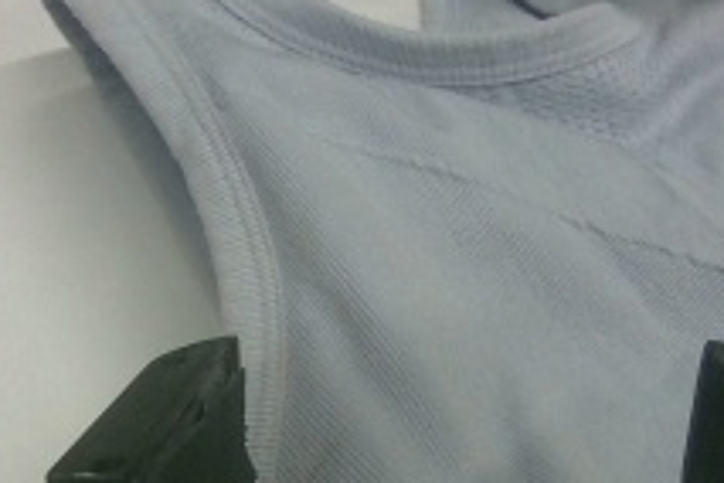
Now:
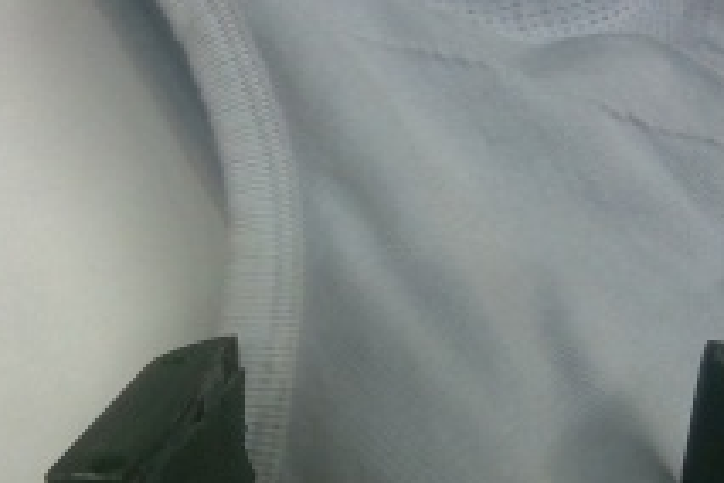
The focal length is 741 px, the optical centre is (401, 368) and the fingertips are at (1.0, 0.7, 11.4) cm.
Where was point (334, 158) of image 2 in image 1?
[316, 269]
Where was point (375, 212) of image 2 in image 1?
[354, 307]
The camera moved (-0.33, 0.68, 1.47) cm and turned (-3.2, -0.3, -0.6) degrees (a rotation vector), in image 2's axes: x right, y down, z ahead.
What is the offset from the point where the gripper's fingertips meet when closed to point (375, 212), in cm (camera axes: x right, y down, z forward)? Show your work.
In image 1: (354, 307)
Lens distortion: small
Corrected for the turn = (354, 307) rotated by (3.2, 0.3, 0.6) degrees = (358, 265)
Disparity in y = 265 - 212 = 53 px
Pixels from centre = 265 - 368 = -103 px
Depth = (focal length * move down - pixels from centre * move ahead) / disparity = (741 * 0.68 - (-103) * 1.47) / 53 = (503.88 - (-151.41)) / 53 = 655.29 / 53 = 12.4 cm
Right of the camera = (x - centre x) * depth / focal length = (375 - 401) * 12.4 / 741 = -0.4 cm
Down from the camera = (y - centre y) * depth / focal length = (212 - 368) * 12.4 / 741 = -2.6 cm
From the fingertips = (right, down, depth) - fingertips = (-0.4, -2.6, 12.4) - (1.0, 0.7, 11.4) = (-1.4, -3.3, 1.0) cm
If I closed now, would that point be between the fingertips? no
